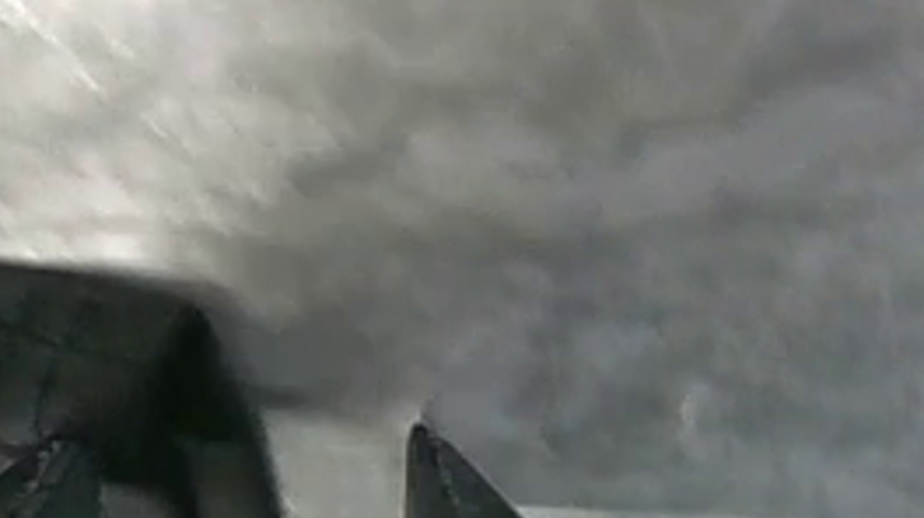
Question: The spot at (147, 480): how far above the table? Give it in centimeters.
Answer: 0.0 cm

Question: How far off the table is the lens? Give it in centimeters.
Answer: 10.2 cm

